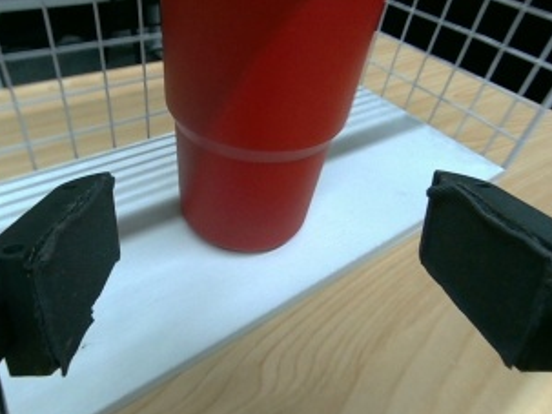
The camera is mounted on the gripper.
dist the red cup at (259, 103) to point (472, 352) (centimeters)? 16.3cm
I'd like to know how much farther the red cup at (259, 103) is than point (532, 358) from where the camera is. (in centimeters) 6.9cm
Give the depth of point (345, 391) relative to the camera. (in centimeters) 18.0cm
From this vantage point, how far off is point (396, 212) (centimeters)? 26.0cm
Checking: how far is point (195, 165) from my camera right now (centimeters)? 18.1cm
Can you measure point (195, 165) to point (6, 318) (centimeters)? 12.2cm
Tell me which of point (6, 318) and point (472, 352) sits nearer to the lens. point (6, 318)
